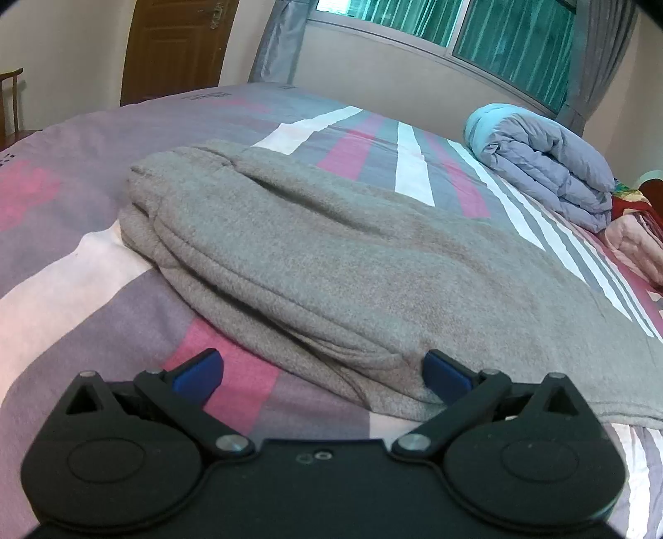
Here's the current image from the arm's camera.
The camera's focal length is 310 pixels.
Input: Give the depth of the grey fleece pants at (352, 265) relative to the camera. Measure in inches. Format: JSON
Output: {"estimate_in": 7.6}
Input: Let me know whether the folded duvet at (543, 162) is farther from the camera than 70 inches. Format: JSON
Output: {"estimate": false}
Input: Q: distance between the folded duvet at (543, 162) and the grey fleece pants at (352, 265)? Measure in inches. Format: JSON
Output: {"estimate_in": 35.7}
Input: Based on this photo, what's the distance between the striped bed cover at (83, 282) and the spot at (131, 129)? Measure in inches. Format: JSON
Output: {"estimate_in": 12.7}
Input: how far away is the striped bed cover at (83, 282) from the camera in this shot
Measure in inches. Format: JSON
Output: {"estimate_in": 5.6}
Input: The spot at (339, 401) — depth? Measure in inches. Format: JSON
Output: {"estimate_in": 5.2}
Input: Tell me which of the spot at (527, 262) and the spot at (252, 327) sits nearer to the lens. Format: JSON
Output: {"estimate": "spot at (252, 327)"}
Input: Would you say the spot at (131, 129) lies more than 6 inches from where the camera is? Format: JSON
Output: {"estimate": true}
